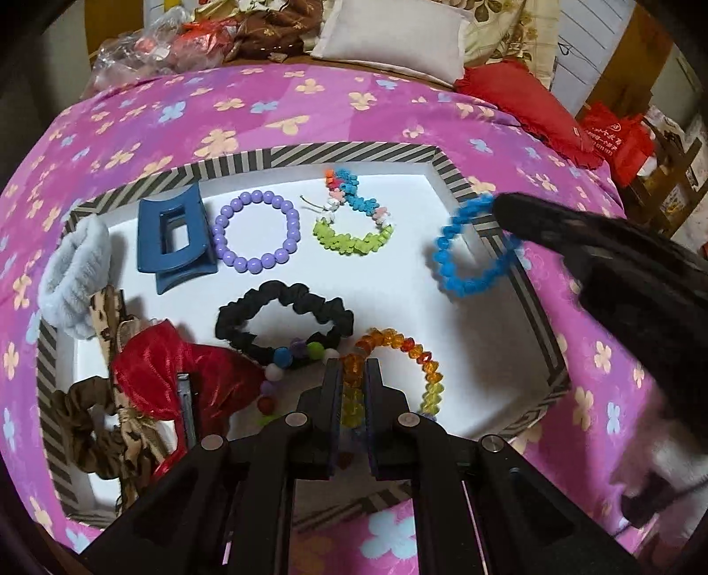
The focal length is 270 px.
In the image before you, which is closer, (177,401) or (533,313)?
(177,401)

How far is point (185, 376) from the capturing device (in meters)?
0.10

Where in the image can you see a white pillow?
(394, 40)

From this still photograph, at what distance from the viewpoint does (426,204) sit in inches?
8.69

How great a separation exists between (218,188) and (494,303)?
0.757 feet

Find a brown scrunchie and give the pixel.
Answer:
(88,425)

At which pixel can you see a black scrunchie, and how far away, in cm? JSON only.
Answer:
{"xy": [283, 318], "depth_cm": 15.7}

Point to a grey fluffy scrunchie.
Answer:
(75, 274)

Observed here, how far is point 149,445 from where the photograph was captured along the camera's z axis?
3.76 inches

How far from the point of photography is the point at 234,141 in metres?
0.21

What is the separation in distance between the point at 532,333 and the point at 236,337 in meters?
0.19

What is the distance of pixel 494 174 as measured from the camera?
279 millimetres

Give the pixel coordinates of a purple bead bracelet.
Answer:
(256, 230)

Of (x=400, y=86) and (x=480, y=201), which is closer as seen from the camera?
(x=480, y=201)

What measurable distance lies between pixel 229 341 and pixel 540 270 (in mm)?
266

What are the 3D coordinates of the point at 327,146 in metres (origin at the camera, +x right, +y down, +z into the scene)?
(-0.021, -0.116, 0.185)

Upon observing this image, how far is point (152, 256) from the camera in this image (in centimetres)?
13.0

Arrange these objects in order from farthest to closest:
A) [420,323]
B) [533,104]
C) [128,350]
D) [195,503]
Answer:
[533,104] → [420,323] → [128,350] → [195,503]

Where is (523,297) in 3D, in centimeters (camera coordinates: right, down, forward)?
(11.9, 0.0, 16.5)

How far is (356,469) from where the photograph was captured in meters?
0.13

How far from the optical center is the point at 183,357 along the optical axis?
0.11m

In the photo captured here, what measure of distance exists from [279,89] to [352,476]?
0.45m

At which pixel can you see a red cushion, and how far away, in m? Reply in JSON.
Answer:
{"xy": [527, 101], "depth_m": 0.410}
